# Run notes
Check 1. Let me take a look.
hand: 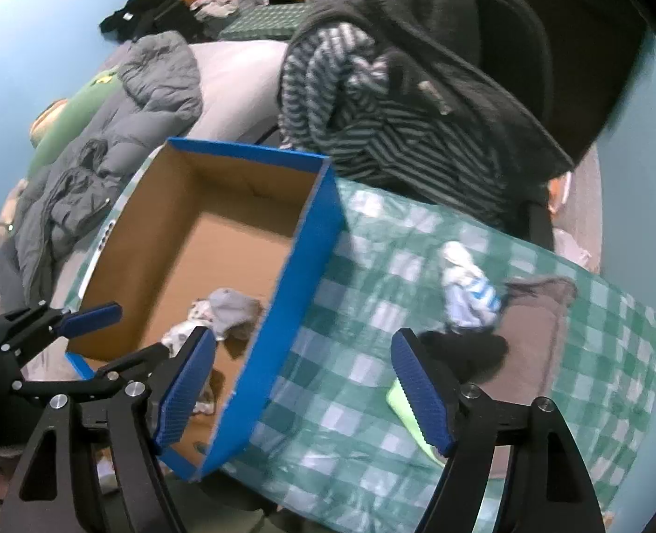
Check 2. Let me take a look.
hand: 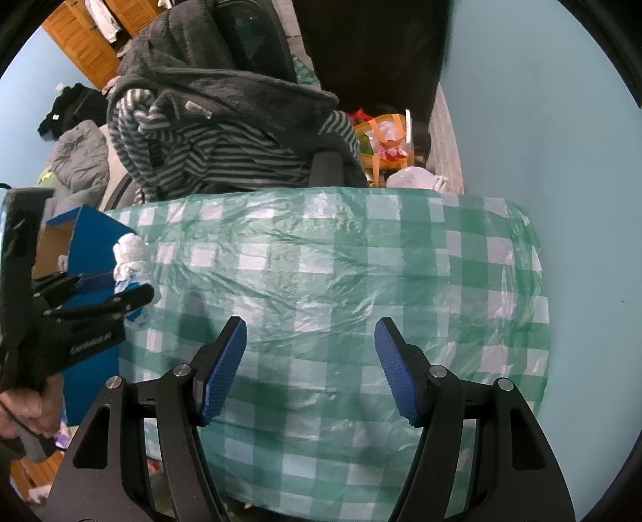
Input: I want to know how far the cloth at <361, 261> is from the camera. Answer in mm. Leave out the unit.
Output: 244
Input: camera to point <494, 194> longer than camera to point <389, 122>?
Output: nope
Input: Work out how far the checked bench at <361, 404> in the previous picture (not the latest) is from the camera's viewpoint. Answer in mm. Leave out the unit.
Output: 270
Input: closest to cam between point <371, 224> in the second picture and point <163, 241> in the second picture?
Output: point <371, 224> in the second picture
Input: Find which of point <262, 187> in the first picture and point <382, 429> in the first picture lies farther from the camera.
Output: point <262, 187> in the first picture
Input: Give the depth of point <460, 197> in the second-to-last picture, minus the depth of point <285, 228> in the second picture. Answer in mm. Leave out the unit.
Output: 226
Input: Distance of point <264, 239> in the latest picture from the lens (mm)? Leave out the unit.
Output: 272
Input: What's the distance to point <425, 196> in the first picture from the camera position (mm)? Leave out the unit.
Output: 521
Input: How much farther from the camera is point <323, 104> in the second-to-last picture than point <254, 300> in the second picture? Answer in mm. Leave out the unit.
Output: 177
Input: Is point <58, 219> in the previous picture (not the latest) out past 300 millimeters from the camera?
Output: yep
